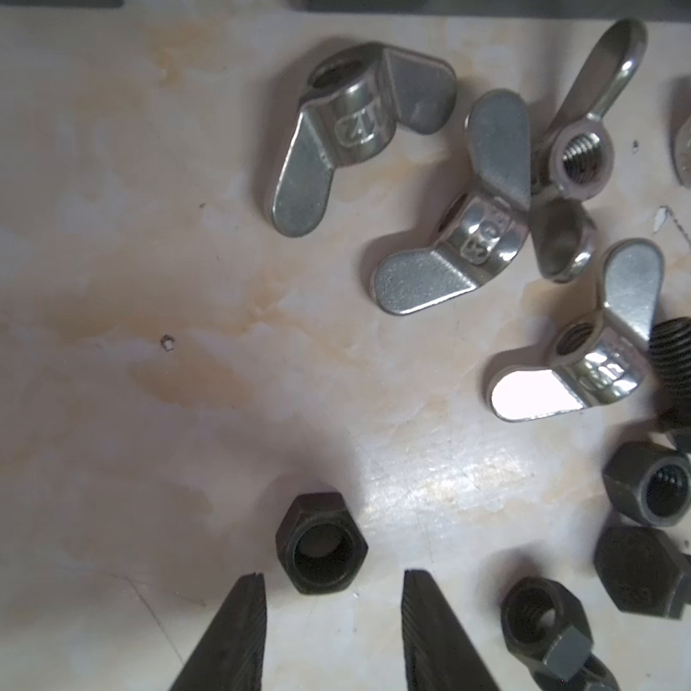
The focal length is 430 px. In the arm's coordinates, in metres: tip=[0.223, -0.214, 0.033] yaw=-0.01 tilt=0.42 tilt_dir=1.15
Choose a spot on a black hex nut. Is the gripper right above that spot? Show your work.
Black hex nut: pixel (321, 552)
Spot straight below the gripper: (318, 575)
Gap right in the image ~ 0.002 m
Gap up in the image ~ 0.002 m
Image right, in the arm's axes = (cos(yaw), sin(yaw)) = (cos(-0.01), sin(-0.01)) = (1.000, -0.010)
Image up, in the arm's axes = (-sin(yaw), cos(yaw)) = (0.010, 1.000)
Move = gap right * image right + gap up * image up = 0.002 * (1.000, -0.010) + 0.002 * (0.010, 1.000) = (0.002, 0.002) m
Target = tip + move = (0.223, -0.214) + (0.002, 0.002) = (0.225, -0.212) m
Distance to move = sqrt(0.002**2 + 0.002**2) = 0.003 m
Lined up (within 0.02 m)? 0.003 < 0.02, so yes
